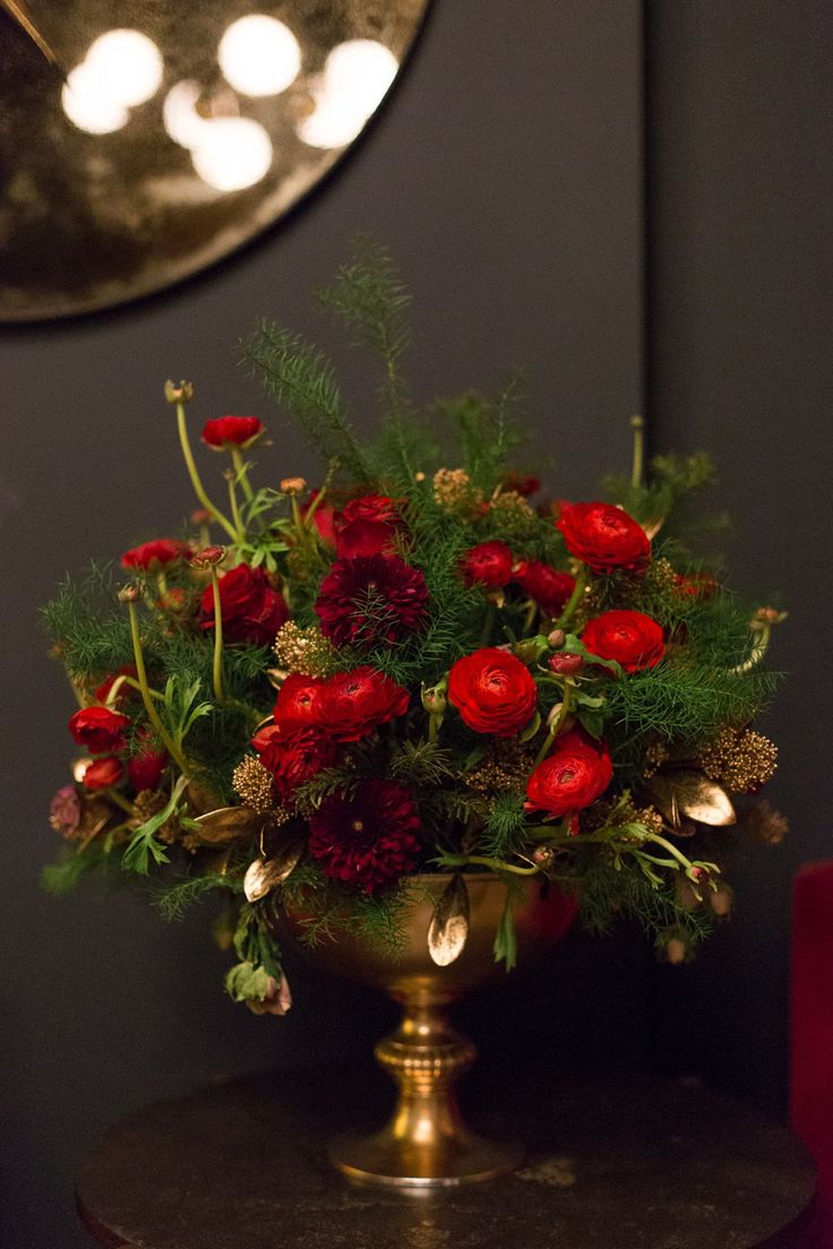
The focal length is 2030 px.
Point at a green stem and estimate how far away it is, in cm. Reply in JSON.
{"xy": [147, 694], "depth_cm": 114.1}
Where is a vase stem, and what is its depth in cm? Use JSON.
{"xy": [424, 1108], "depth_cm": 123.8}
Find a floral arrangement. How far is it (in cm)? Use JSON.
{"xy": [406, 674], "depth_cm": 112.0}
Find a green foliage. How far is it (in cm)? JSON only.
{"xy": [306, 394], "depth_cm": 121.1}
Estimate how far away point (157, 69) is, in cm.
145.4
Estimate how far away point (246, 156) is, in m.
1.476
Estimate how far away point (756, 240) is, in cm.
151.2
